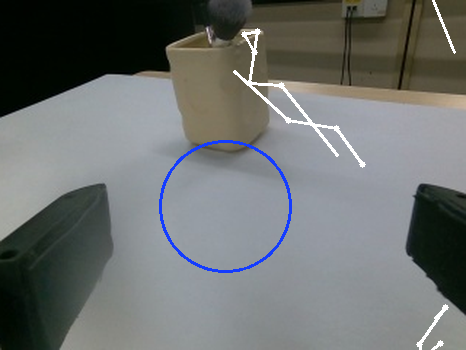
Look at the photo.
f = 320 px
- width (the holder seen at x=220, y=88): 9.6cm
